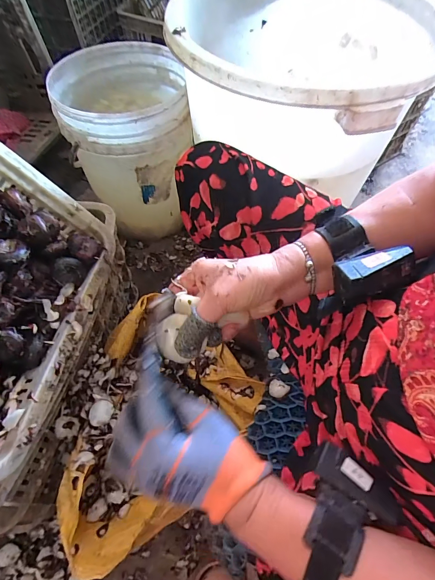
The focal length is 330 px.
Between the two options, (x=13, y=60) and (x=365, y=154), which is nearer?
(x=365, y=154)

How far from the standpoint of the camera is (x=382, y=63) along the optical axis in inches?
28.21

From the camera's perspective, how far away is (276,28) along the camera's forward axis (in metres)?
0.741

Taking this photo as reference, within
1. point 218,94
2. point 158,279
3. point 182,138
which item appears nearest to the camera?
point 218,94

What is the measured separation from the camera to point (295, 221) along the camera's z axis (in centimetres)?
42.8

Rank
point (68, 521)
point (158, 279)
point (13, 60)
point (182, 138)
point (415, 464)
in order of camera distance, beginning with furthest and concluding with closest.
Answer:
point (13, 60) > point (158, 279) > point (182, 138) > point (68, 521) > point (415, 464)

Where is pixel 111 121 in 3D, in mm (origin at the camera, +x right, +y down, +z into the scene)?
(-198, -315, 624)

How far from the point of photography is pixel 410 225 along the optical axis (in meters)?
0.305

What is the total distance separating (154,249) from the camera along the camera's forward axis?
3.102 feet

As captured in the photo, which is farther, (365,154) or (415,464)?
(365,154)

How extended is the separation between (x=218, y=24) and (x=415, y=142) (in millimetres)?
892

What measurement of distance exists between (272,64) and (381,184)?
0.551 meters

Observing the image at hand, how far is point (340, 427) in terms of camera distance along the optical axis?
1.030 feet

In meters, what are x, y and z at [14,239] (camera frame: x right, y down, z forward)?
(-0.271, -0.068, 0.447)

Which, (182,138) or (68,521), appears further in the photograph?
(182,138)

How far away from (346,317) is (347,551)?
205 millimetres

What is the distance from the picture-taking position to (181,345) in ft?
0.993

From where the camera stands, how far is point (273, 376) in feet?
1.439

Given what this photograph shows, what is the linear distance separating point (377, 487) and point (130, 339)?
400 mm

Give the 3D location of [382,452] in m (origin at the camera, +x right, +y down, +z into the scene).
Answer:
(0.129, 0.127, 0.262)

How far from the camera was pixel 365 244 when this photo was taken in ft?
0.999

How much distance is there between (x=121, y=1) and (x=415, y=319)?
61.21 inches

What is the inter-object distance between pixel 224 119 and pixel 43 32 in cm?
99.5
